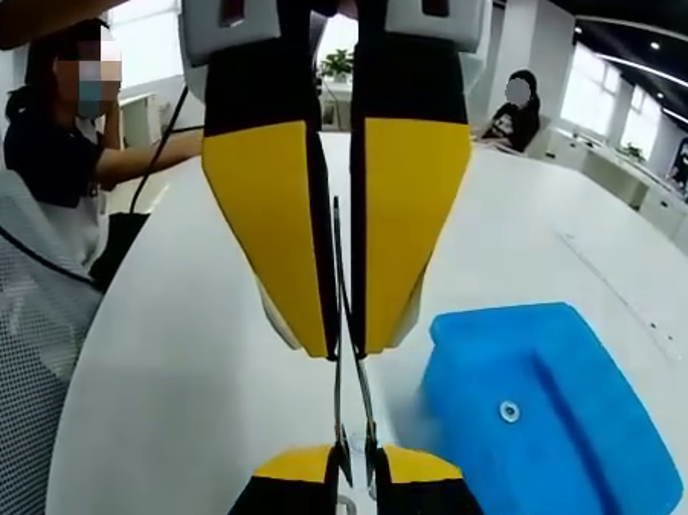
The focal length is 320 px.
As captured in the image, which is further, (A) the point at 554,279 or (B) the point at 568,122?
(B) the point at 568,122

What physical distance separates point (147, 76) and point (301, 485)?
4776mm

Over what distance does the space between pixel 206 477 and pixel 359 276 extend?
0.151 metres

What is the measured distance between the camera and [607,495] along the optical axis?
10.9cm

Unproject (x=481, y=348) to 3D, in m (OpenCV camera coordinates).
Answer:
(0.089, 0.057, 0.190)

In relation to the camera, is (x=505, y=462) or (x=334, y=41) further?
(x=334, y=41)

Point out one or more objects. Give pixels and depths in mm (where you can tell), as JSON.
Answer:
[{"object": "tweezers", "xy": [359, 361]}, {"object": "blue container", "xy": [614, 467], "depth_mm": 117}]

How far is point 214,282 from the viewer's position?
0.263 m

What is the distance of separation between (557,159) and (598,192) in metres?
2.647

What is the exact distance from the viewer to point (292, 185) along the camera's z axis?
0.056 metres

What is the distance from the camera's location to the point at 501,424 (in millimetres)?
164

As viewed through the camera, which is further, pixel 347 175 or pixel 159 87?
pixel 159 87

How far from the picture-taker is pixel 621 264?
14.66 inches

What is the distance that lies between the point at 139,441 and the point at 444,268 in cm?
29.2

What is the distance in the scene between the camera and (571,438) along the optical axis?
151 mm

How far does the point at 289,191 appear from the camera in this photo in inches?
2.22

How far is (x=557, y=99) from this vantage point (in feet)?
11.065

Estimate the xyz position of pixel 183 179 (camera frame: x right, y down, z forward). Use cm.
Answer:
(-25.9, -13.5, 47.1)
